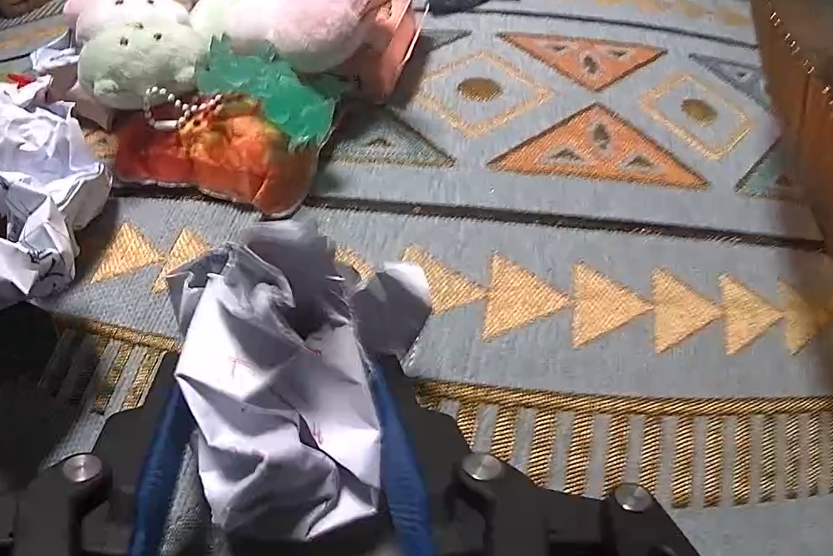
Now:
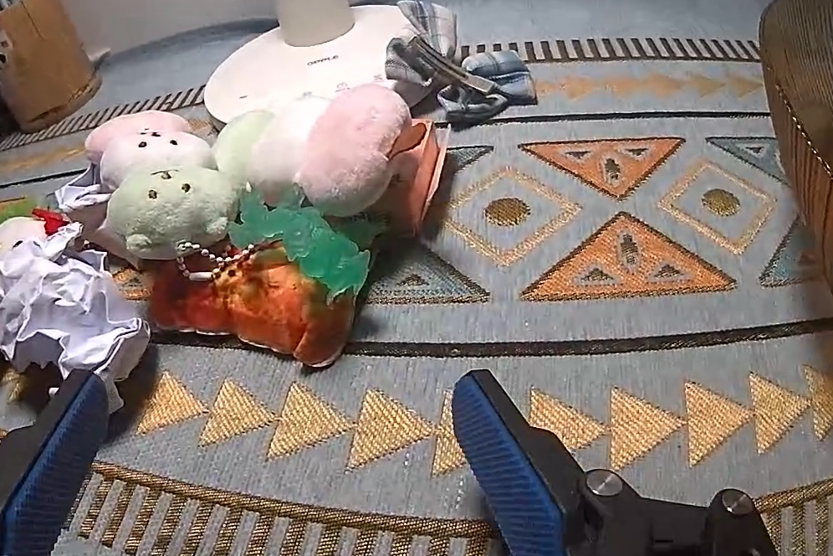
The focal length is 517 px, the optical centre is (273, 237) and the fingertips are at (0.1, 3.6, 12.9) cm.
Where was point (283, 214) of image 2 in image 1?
[251, 63]
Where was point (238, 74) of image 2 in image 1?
out of view
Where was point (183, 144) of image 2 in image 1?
[160, 4]
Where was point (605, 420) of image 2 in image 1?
[569, 292]
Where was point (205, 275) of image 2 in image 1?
[170, 124]
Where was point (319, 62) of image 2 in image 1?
out of view
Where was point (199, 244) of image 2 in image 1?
[166, 90]
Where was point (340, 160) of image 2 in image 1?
[312, 14]
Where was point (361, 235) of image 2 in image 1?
[329, 90]
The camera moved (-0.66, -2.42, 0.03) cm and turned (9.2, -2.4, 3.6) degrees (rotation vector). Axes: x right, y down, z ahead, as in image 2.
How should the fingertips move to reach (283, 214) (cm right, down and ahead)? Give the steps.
Same point in image 1: (251, 63)
Lens distortion: too large to triangulate
Estimated depth ≈ 18.3 cm
Right of the camera = (x − centre x) × depth ÷ focal length = (283 − 273) × 18.3 ÷ 517 = 0.4 cm
Down from the camera = (y − centre y) × depth ÷ focal length = (214 − 237) × 18.3 ÷ 517 = -0.8 cm
Offset = (right, down, depth) − fingertips = (0.4, -0.8, 18.3) − (0.1, 3.6, 12.9) = (0.3, -4.4, 5.4) cm
Would the fingertips close on that exact spot? no
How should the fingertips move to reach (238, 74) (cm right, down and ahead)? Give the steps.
Same point in image 1: out of view, so can't triangulate
Estimated depth ≈ 33.4 cm
Right of the camera ≈ -2.3 cm
Down from the camera ≈ -10.9 cm
Offset = (right, down, depth) − fingertips = (-2.3, -10.9, 33.4) − (0.1, 3.6, 12.9) = (-2.4, -14.5, 20.5) cm
Would the fingertips close on that exact spot? no
